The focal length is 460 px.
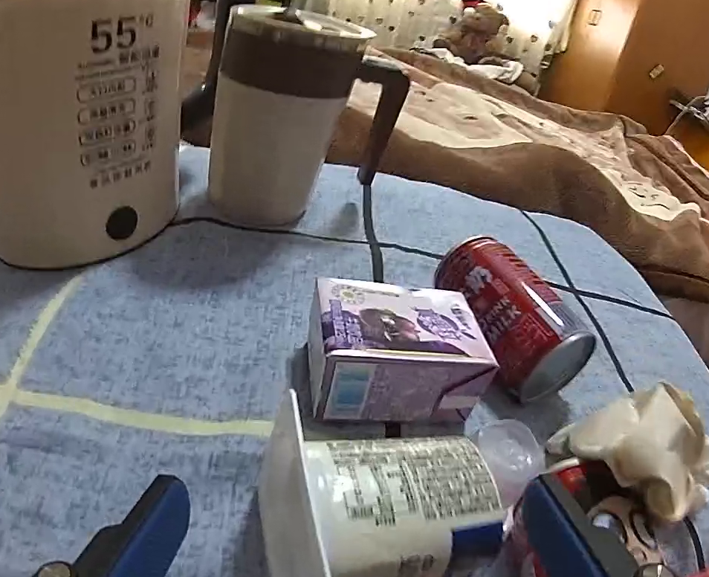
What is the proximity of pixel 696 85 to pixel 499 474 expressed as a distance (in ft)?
8.10

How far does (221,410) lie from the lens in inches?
6.73

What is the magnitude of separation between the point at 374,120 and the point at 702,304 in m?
0.62

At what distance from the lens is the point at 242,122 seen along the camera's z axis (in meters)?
0.25

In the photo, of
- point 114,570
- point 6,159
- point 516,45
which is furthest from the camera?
point 516,45

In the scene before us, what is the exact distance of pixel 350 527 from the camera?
0.312 ft

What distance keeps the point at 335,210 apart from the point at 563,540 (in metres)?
0.28

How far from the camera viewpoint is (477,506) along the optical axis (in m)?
0.11

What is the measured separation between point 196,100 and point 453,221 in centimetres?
21.7

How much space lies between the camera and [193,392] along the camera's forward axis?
0.574ft

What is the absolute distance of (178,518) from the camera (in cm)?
10.0

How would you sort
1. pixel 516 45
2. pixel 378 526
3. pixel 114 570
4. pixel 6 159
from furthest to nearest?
pixel 516 45 → pixel 6 159 → pixel 378 526 → pixel 114 570

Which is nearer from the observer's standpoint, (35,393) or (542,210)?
(35,393)

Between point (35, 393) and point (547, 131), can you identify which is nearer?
point (35, 393)

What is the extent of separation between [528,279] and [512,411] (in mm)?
67

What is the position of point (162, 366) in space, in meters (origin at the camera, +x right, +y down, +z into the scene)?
(-0.082, 0.032, 0.181)

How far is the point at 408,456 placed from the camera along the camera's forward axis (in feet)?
0.39

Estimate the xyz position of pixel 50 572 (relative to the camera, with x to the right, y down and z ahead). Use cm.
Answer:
(-5.8, 5.1, 5.9)

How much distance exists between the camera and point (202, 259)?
0.817 ft

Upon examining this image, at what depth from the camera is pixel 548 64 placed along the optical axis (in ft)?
7.56

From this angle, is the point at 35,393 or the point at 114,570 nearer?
the point at 114,570

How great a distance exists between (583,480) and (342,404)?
95 mm

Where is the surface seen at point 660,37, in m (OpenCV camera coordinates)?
(1.392, -1.232, 1.536)
